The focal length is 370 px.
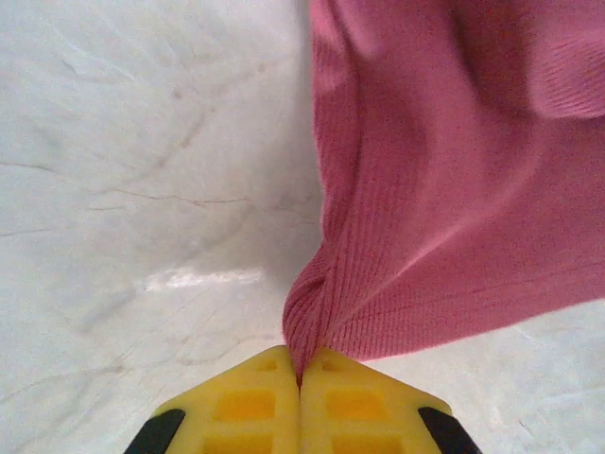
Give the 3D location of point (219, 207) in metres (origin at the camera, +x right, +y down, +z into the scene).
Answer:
(-0.022, -0.006, 0.107)

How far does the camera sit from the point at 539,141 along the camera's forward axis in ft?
0.364

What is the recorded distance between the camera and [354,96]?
3.88 inches

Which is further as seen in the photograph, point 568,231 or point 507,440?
point 507,440

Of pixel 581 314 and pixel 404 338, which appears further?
pixel 581 314

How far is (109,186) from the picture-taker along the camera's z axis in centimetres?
9.9

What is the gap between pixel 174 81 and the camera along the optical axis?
3.65 inches

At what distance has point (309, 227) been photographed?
11.5cm

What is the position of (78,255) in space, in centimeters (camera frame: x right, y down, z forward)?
(-6.2, 0.8, 10.5)

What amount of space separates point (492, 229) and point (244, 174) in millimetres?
83

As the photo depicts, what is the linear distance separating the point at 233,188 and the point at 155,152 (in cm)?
2.3

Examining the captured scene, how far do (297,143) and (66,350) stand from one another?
0.096 meters

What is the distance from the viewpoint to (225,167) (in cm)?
10.3

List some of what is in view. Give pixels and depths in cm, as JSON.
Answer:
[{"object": "ribbed cloth", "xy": [444, 189], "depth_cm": 10.8}]

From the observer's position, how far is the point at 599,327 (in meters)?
0.159

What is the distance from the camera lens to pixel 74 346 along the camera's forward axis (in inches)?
4.51

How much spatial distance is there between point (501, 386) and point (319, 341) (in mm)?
118
